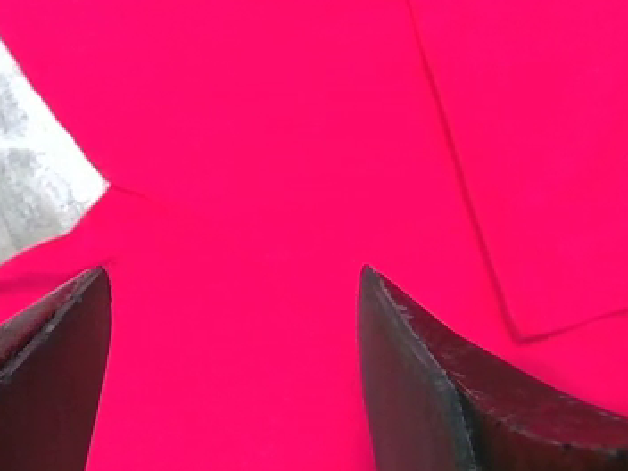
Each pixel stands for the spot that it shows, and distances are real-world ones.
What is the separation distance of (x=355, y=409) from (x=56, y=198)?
0.155 metres

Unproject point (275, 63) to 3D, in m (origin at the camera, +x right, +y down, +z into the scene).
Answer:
(-0.016, -0.073, 0.294)

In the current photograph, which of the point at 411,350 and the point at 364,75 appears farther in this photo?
the point at 364,75

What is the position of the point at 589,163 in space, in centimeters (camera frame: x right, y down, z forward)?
(11.0, -2.9, 29.0)

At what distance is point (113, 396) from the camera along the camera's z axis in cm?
29.3

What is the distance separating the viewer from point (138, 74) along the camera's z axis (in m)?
0.294

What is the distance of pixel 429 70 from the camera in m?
0.291

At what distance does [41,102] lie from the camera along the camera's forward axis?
11.63 inches

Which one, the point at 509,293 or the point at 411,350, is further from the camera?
the point at 509,293

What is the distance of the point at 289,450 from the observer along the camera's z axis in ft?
0.962

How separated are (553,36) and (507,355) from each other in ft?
0.430

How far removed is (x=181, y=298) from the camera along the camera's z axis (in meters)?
0.293

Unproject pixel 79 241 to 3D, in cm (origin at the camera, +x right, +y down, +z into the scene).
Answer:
(-10.0, 0.3, 29.3)

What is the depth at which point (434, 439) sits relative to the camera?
8.5 centimetres

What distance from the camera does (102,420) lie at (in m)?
0.294

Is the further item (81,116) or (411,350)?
(81,116)

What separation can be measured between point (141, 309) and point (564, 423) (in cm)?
24.0

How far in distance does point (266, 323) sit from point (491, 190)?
0.107 m

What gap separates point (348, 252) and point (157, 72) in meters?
0.112

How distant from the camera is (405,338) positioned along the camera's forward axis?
4.14 inches

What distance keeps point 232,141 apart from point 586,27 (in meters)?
0.151
